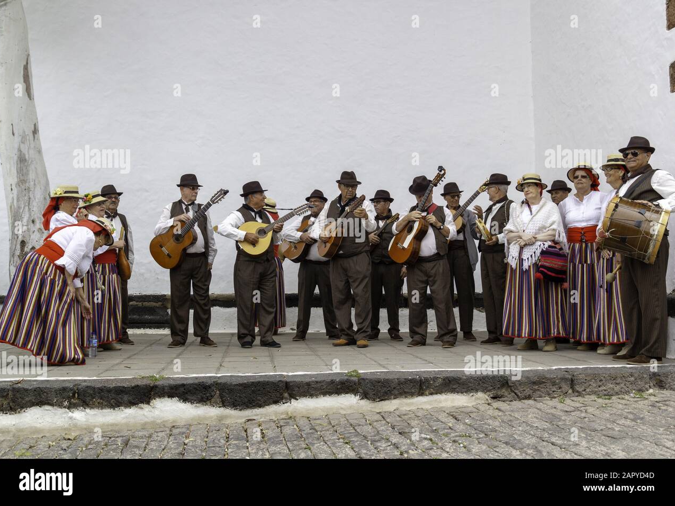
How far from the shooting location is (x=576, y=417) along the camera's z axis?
176 inches

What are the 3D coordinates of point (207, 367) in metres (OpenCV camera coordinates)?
(-1.15, 1.01, 5.67)

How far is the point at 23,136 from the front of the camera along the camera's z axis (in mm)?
8136

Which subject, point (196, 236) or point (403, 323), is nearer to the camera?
point (196, 236)

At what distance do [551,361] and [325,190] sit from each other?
5.19m

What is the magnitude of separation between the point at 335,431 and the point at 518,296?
3.28 metres

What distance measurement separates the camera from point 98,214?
6.74 meters

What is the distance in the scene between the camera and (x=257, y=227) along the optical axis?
7554 mm

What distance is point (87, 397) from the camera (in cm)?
461

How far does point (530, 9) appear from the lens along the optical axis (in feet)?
34.9

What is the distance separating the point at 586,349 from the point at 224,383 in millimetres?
4126

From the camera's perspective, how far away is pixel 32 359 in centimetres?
611

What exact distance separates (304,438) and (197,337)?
4421mm

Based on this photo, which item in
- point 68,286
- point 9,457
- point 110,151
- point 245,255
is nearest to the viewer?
point 9,457

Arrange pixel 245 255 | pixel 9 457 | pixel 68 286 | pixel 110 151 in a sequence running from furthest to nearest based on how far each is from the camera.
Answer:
pixel 110 151
pixel 245 255
pixel 68 286
pixel 9 457

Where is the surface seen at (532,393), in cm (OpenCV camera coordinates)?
(155, 112, 508)

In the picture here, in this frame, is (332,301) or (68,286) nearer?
(68,286)

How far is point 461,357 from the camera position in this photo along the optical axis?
20.8 feet

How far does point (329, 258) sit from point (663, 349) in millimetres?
3709

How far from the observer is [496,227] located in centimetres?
767

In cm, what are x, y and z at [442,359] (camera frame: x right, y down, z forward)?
(102, 103, 618)

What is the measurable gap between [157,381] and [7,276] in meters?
5.97
